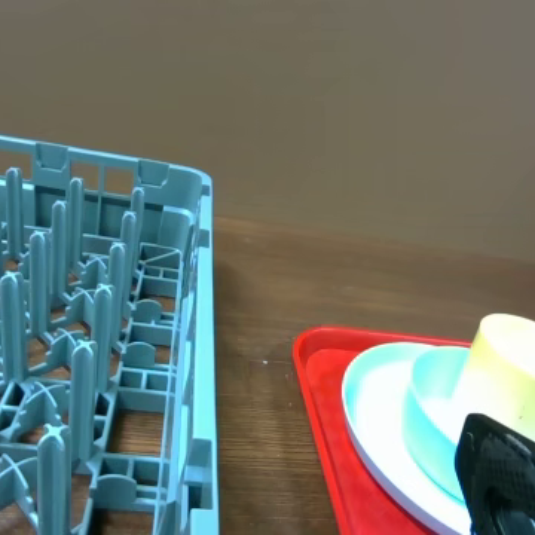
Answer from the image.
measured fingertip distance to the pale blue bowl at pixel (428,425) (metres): 0.25
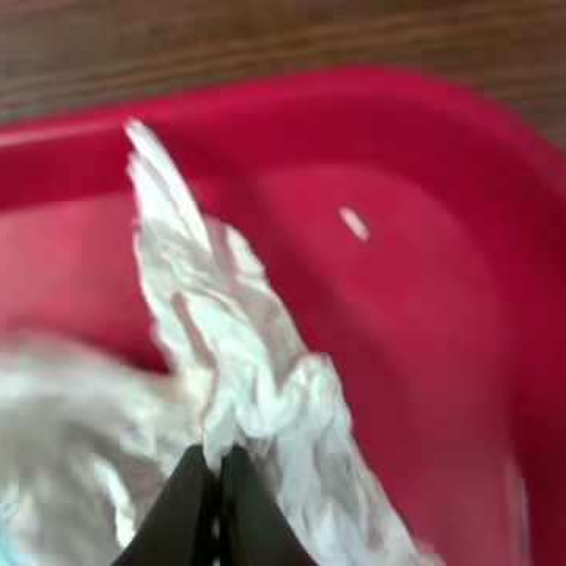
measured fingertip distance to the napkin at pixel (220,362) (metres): 0.02
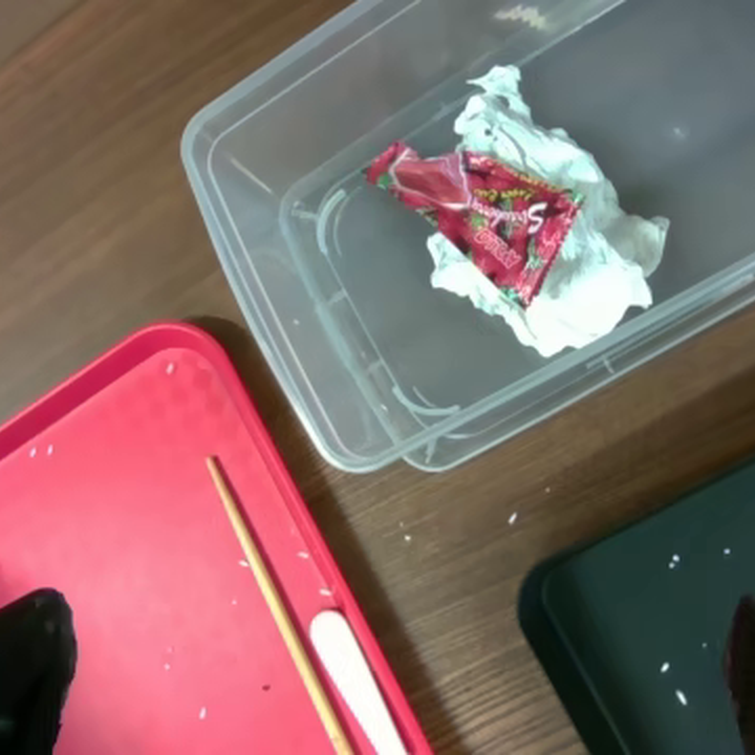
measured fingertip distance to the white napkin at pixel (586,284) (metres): 0.25
